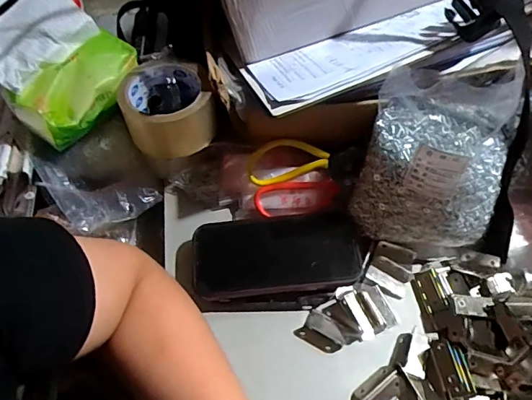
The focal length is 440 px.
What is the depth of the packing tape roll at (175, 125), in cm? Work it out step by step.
Opposite edges: (166, 60), (166, 160)
Actual span ≈ 10.7 cm
Apparent span = 160 − 60 = 100 px
Depth = focal length × actual span ÷ apparent span = 440 × 10.7 ÷ 100 = 47.1 cm
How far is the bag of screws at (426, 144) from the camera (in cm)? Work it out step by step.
Opposite edges: (435, 71), (435, 246)
Actual span ≈ 17.2 cm
Apparent span = 246 − 71 = 175 px
Depth = focal length × actual span ÷ apparent span = 440 × 17.2 ÷ 175 = 43.2 cm
